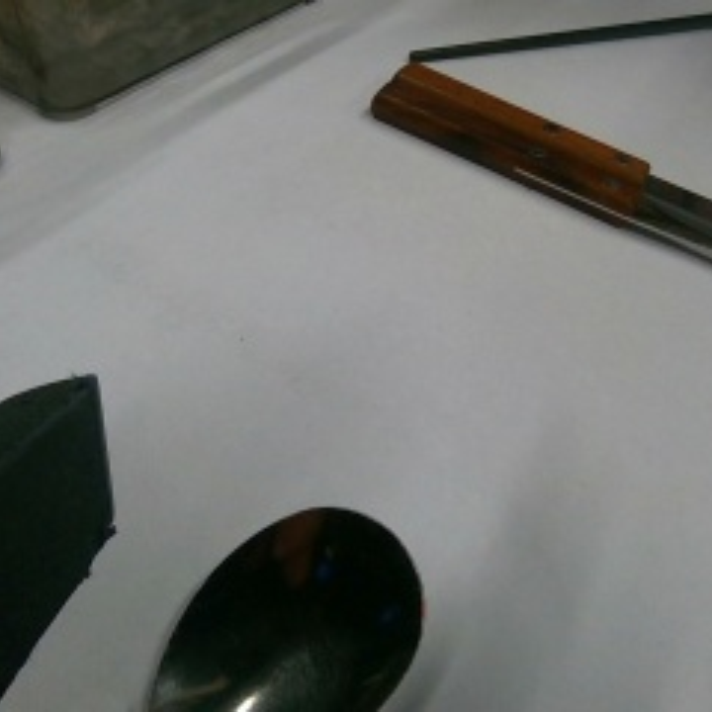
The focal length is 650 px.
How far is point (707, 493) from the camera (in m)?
0.153
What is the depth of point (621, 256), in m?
0.205
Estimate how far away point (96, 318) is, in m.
0.162
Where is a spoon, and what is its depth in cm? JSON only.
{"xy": [292, 615], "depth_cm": 11.1}
